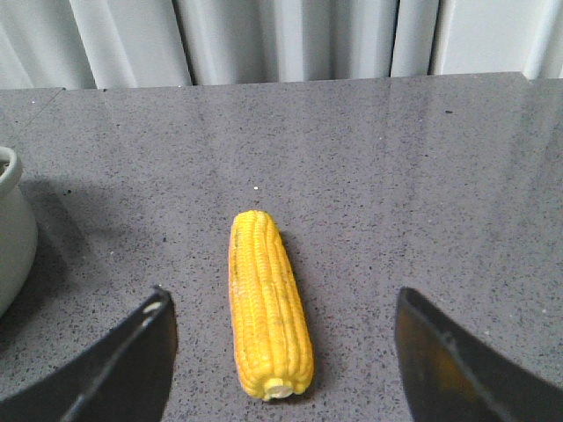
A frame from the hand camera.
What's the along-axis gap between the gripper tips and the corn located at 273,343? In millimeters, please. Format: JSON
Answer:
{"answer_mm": 119}
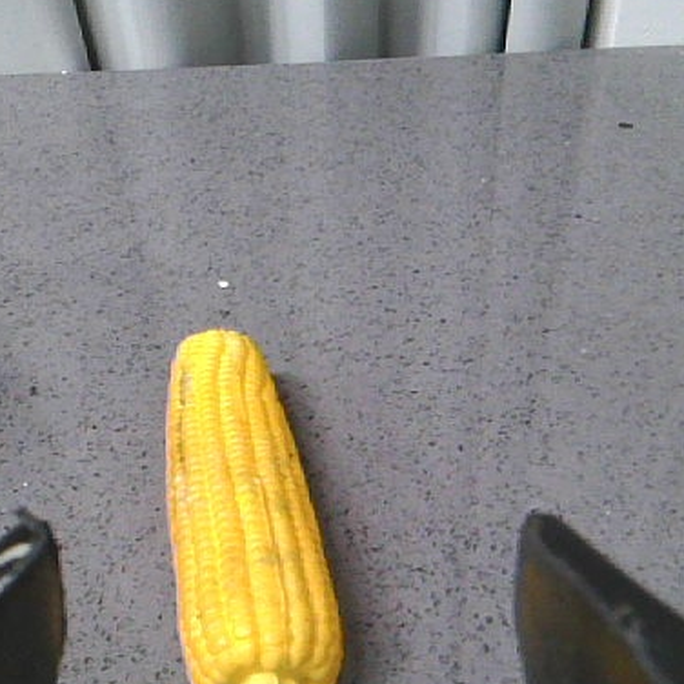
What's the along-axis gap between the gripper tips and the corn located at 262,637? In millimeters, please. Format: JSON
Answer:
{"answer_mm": 113}
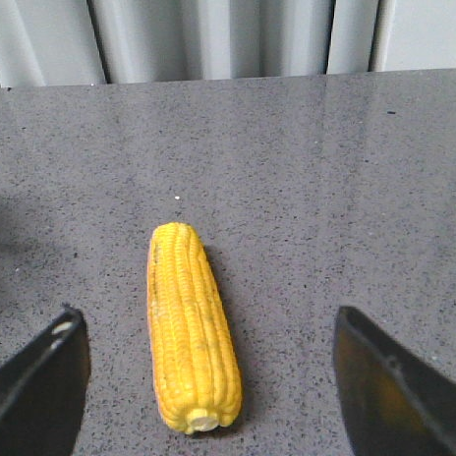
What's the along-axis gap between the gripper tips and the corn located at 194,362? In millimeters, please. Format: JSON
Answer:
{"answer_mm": 125}
